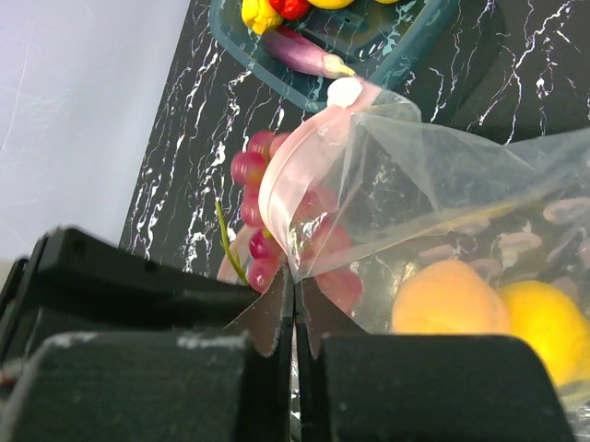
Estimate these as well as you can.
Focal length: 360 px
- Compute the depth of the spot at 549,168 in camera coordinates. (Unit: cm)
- Around 30.6cm.
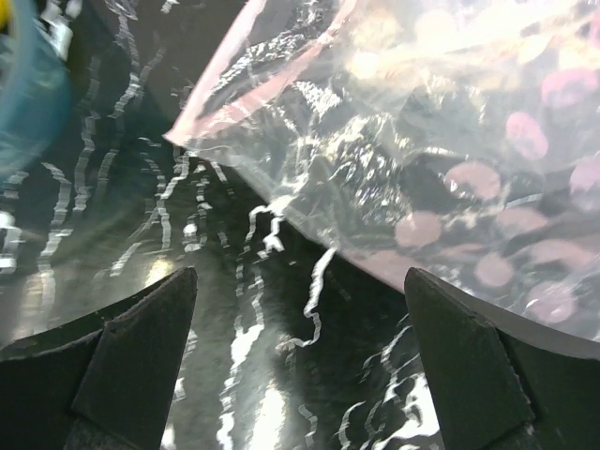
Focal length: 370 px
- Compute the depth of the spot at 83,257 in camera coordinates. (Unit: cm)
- Around 24.8cm.
